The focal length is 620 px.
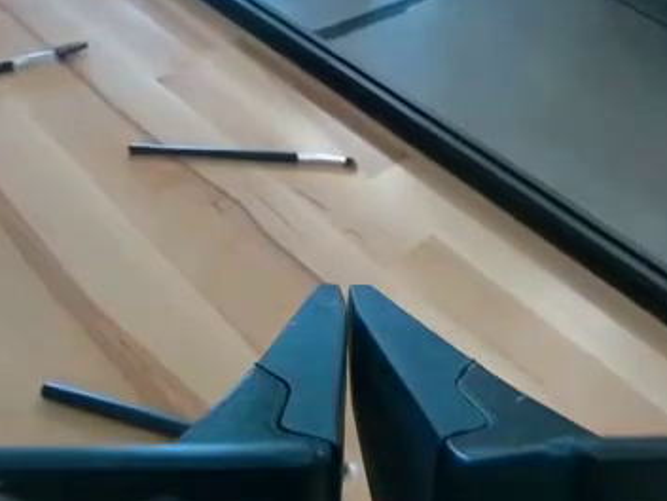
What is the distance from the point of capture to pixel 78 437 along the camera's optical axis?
0.814 ft

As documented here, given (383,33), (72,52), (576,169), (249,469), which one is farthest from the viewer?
(383,33)

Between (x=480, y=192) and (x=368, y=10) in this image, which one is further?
(x=368, y=10)

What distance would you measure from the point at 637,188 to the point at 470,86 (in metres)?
0.59

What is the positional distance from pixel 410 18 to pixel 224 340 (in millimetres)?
2181

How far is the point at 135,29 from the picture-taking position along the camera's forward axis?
455 mm

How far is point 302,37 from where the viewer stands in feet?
1.49

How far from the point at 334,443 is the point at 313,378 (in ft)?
0.04

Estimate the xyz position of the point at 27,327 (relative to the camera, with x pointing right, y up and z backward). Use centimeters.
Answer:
(-14.1, -3.5, -27.9)

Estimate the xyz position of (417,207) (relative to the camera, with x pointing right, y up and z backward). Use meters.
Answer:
(0.049, 0.026, -0.367)

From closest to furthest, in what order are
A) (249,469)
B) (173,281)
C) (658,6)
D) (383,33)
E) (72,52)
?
1. (249,469)
2. (173,281)
3. (72,52)
4. (383,33)
5. (658,6)

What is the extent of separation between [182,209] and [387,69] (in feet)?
5.81

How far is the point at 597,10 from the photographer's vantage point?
98.25 inches

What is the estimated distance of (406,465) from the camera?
0.07m

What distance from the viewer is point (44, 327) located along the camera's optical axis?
0.28m

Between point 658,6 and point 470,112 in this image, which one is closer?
point 470,112

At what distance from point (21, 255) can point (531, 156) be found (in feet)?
5.53

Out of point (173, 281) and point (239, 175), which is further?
point (239, 175)

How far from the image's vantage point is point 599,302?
33.1cm

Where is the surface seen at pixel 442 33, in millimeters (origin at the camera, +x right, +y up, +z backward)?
(390, 785, -2203)

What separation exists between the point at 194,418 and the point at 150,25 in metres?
0.33

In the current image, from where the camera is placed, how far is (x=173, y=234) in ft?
1.08

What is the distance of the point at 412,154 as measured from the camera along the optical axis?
402 mm
